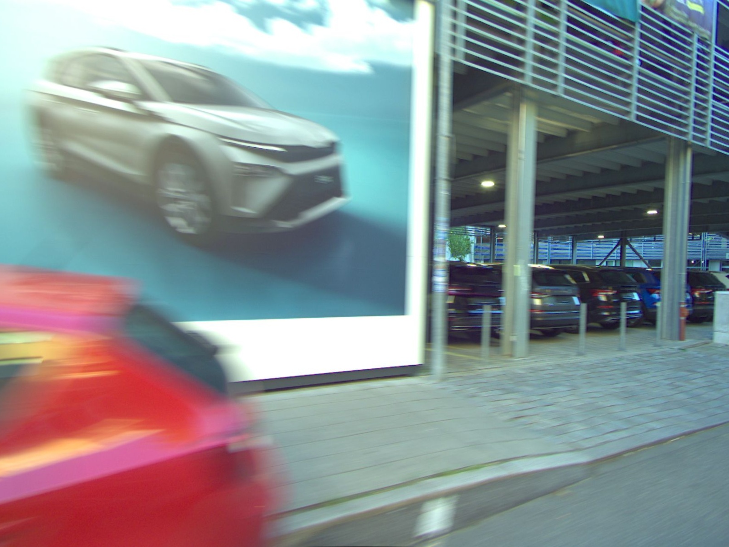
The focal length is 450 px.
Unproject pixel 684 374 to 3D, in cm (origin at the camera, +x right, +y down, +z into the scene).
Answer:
(496, 150, 697)

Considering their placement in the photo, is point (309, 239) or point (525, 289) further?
point (525, 289)

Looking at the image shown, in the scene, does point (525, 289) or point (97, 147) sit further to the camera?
point (525, 289)

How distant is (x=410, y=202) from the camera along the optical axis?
590cm

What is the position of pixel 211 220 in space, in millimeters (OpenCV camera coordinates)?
(-1593, -532, 4664)

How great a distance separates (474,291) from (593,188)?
1577cm

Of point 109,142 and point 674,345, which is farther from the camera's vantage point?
point 674,345

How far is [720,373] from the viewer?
7.01m

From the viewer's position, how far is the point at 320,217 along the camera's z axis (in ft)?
17.5

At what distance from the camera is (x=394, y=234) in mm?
5879

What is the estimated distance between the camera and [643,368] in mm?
7167

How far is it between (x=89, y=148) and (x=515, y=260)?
628cm

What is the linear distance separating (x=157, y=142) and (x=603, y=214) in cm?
2919

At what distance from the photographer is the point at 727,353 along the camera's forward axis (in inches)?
348

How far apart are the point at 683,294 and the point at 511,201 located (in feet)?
25.6

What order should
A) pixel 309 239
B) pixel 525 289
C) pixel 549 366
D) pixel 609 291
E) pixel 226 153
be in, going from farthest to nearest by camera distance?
pixel 609 291 → pixel 525 289 → pixel 549 366 → pixel 309 239 → pixel 226 153

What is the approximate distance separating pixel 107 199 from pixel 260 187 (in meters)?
1.50

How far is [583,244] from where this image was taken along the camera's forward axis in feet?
163

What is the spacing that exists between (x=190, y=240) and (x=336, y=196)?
1781 mm

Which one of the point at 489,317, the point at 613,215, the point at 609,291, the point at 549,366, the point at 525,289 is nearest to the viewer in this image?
the point at 549,366

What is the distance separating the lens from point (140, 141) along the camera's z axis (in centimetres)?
436

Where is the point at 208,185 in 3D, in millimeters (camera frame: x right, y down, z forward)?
(-1626, -882, 4680)

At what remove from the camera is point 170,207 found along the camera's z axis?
449cm
